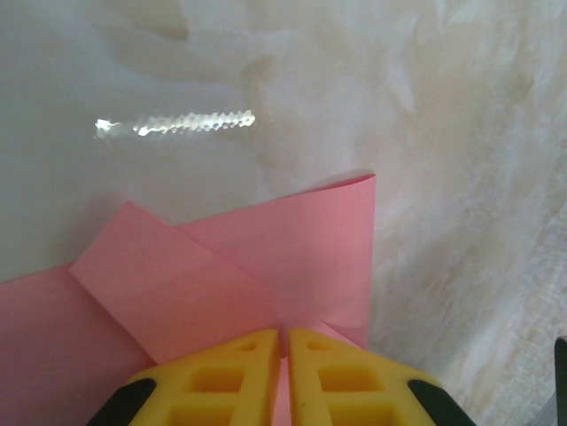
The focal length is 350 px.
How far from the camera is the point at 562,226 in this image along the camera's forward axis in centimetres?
23.7

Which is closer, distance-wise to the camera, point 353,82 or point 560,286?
point 353,82

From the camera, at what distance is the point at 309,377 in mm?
64

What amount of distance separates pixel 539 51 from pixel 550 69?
1.9 centimetres

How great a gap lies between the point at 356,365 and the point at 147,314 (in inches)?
1.67

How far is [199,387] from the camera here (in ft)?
0.22

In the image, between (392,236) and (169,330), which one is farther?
(392,236)

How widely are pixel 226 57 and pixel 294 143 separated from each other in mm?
24

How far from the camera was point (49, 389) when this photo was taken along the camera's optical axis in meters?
0.06

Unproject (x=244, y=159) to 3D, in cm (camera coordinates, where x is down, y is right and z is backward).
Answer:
(-1.2, -0.7, -7.2)

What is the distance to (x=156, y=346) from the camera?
0.232 ft

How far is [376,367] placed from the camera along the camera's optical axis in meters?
0.07

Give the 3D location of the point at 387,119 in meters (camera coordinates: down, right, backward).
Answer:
(-0.027, 0.030, -0.096)

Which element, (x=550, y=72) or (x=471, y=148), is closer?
(x=471, y=148)

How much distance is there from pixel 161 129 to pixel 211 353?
0.05 meters

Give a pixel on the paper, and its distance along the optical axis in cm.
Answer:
(266, 257), 8.2 cm

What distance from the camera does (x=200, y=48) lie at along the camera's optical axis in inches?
2.40

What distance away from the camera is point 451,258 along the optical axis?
146 millimetres
